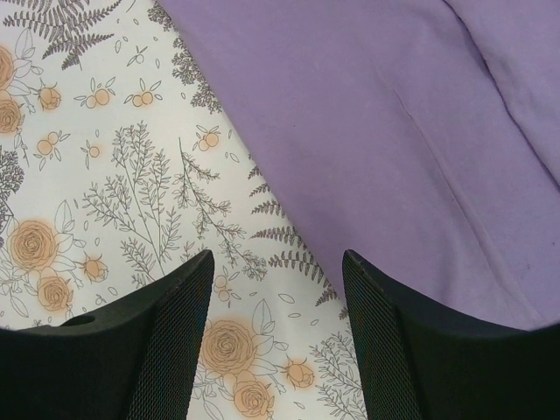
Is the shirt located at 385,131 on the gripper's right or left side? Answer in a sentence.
Relative to the gripper, the shirt located at 385,131 is on the right.
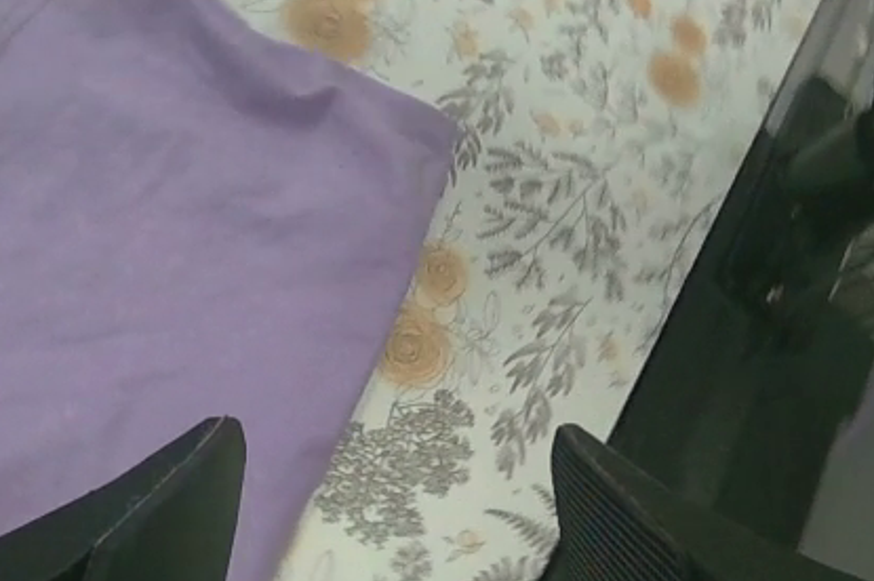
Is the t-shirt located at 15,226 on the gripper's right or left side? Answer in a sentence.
Relative to the gripper, the t-shirt located at 15,226 is on the left.
